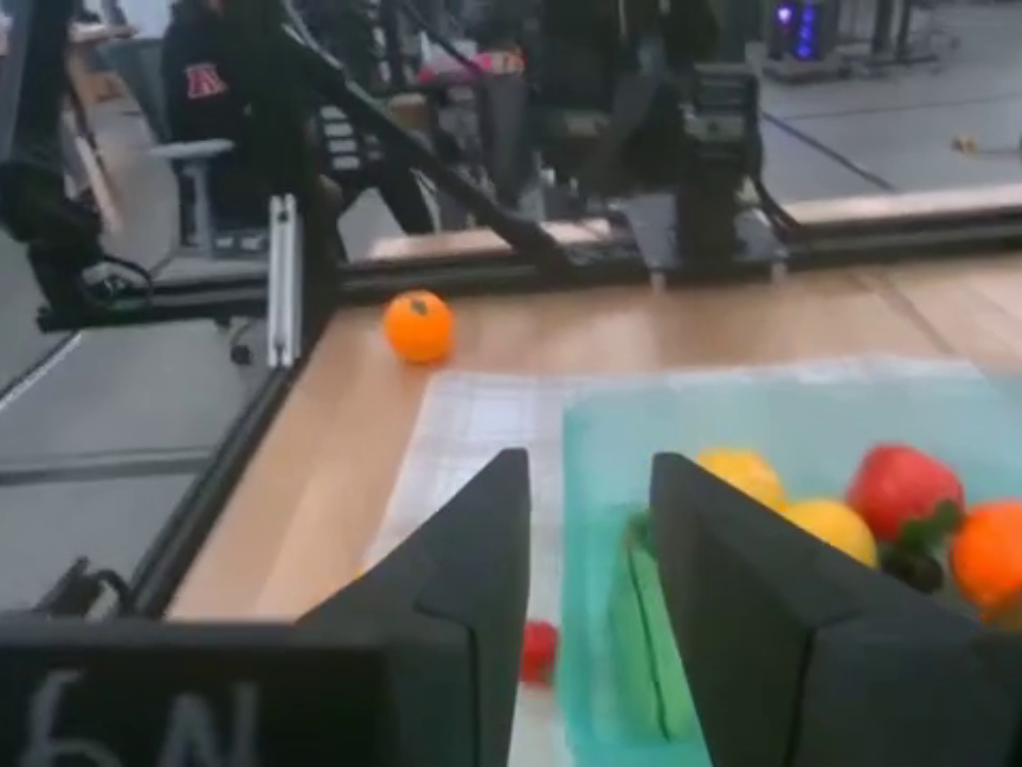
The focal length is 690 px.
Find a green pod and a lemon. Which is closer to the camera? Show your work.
Green pod: at (654, 689), depth ≈ 25.9 cm
Lemon: at (752, 469), depth ≈ 31.8 cm
Depths: 25.9 < 31.8
Closer to the camera: green pod
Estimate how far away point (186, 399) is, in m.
2.255
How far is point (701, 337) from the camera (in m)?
0.530
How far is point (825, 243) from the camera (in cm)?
62.7
